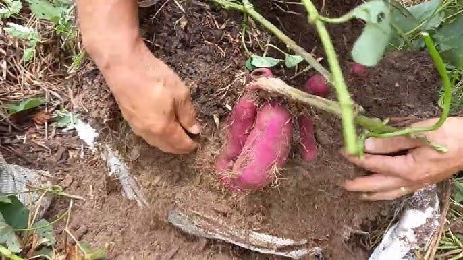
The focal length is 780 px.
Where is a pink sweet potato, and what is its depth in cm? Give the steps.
Location: (236, 135)
Edges: (221, 180), (250, 95)
Size in the image = sqrt((250 - 221)^2 + (180 - 95)^2) = 90 px
Real size ≈ 11.8 cm
Depth = focal length * real size / size in the image = 780 * 11.8 / 90 = 102.3 cm
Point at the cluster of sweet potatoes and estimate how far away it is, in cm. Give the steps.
Location: (266, 136)
Edges: (221, 180), (357, 63)
Size in the image = sqrt((357 - 221)^2 + (180 - 63)^2) = 179 px
Real size ≈ 23.1 cm
Depth = focal length * real size / size in the image = 780 * 23.1 / 179 = 100.7 cm
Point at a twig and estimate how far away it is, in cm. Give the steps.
Location: (316, 102)
Edges: (255, 81), (395, 129)
Size in the image = sqrt((395 - 255)^2 + (129 - 81)^2) = 148 px
Real size ≈ 17.5 cm
Depth = focal length * real size / size in the image = 780 * 17.5 / 148 = 92.2 cm
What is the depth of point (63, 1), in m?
1.337
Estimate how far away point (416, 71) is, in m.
1.136
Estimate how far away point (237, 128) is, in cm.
102.2
